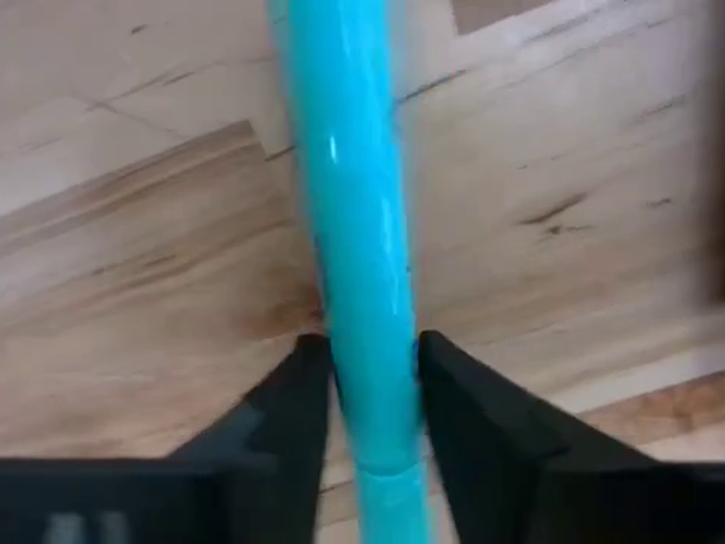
Range to the teal marker at (349, 227)? A rough figure will do. -> Somewhere near 8cm.
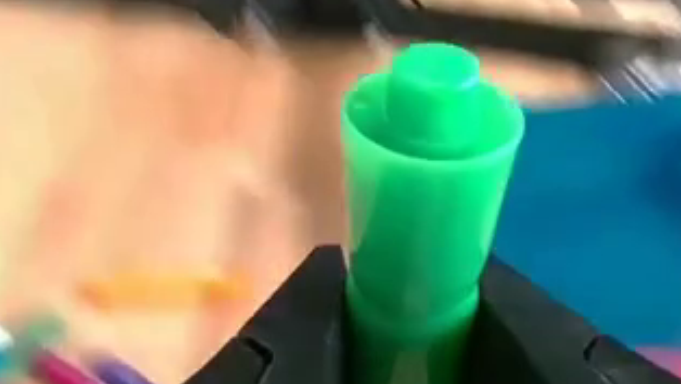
Range to point (404, 228)? A rough figure will do. -> Somewhere near 7cm.
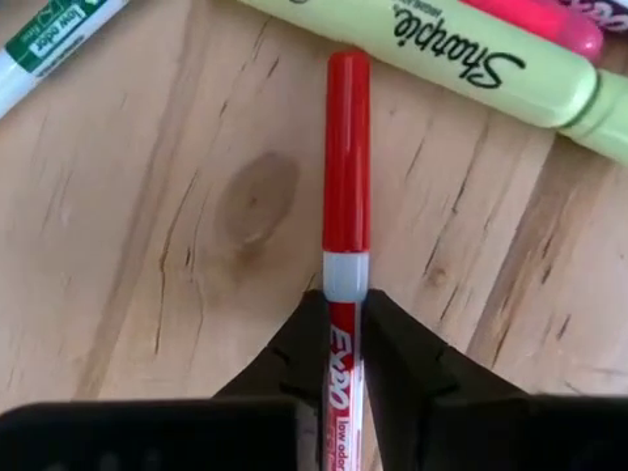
Range to the fat yellow-green Sharpie highlighter at (471, 66)? A rough figure will do. -> Somewhere near 9cm.
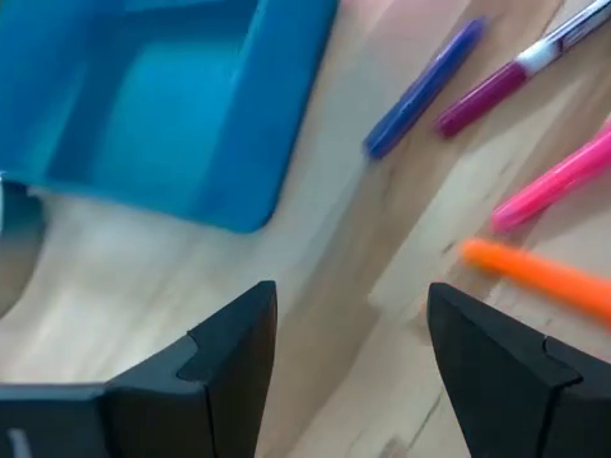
Range to point (446, 102)? A rough figure will do. -> Somewhere near 21cm.
